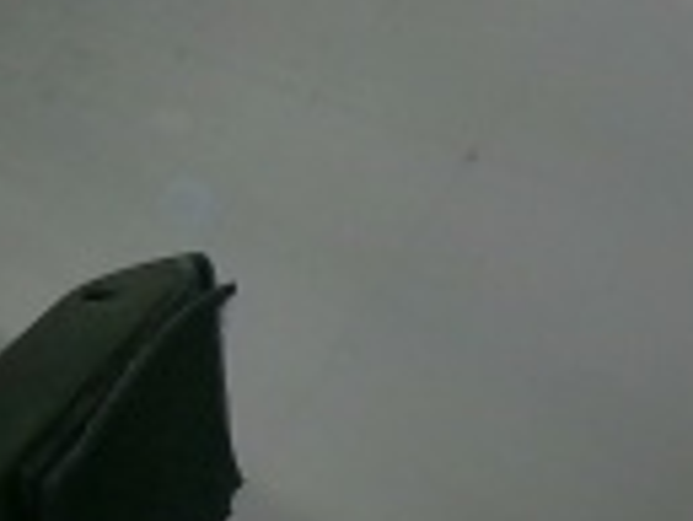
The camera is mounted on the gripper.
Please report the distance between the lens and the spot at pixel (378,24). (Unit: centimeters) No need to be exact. Somewhere near 19 cm.
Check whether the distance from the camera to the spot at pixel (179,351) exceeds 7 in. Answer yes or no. no
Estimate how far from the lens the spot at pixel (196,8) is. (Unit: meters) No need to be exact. It's 0.21 m away.
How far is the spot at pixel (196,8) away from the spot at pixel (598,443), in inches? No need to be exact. approx 4 in
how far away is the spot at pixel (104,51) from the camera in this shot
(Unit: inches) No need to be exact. That's 8 in.
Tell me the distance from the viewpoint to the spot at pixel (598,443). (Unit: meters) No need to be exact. It's 0.14 m away.
